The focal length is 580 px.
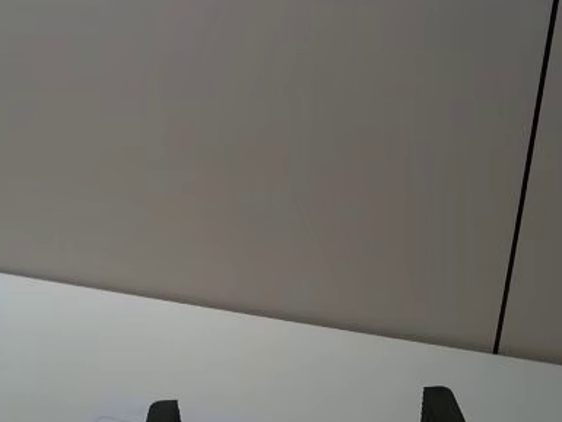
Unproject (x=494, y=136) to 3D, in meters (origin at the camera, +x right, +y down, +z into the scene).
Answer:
(0.180, -0.062, 0.491)

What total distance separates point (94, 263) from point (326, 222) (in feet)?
0.944

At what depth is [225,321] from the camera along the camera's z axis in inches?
23.44

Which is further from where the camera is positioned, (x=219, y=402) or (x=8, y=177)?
(x=8, y=177)

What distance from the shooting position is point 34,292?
65.8 cm

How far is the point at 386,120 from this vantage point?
1.691 feet

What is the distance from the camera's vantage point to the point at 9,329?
576 mm

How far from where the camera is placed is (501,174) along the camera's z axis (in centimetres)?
49.8

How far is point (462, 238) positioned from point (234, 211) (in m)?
0.225

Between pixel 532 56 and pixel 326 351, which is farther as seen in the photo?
pixel 326 351

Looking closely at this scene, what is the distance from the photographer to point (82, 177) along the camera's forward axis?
25.11 inches

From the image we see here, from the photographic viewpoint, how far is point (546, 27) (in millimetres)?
454

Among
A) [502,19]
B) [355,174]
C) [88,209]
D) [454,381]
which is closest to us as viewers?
[502,19]

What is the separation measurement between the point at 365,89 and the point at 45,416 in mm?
383

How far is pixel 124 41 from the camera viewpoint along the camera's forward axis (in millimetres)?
570

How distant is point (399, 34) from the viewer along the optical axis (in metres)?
0.490

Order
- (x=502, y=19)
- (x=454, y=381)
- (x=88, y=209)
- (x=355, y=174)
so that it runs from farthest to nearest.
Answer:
(x=88, y=209), (x=355, y=174), (x=454, y=381), (x=502, y=19)

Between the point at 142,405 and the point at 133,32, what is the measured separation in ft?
1.135

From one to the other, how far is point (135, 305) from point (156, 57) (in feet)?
0.856

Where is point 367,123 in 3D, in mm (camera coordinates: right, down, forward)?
(77, -77, 522)

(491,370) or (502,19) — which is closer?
(502,19)

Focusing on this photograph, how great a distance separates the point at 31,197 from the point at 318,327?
36.4cm

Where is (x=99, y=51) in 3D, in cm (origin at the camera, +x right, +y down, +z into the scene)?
(-17.8, -15.6, 58.2)
